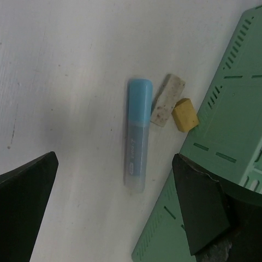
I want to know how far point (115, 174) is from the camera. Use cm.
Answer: 23.5
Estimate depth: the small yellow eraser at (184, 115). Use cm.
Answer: 23.5
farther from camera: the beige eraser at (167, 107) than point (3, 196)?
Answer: Yes.
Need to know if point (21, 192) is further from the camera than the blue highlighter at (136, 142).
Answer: No.
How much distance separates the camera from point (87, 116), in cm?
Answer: 21.1
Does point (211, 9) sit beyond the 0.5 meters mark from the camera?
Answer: No.
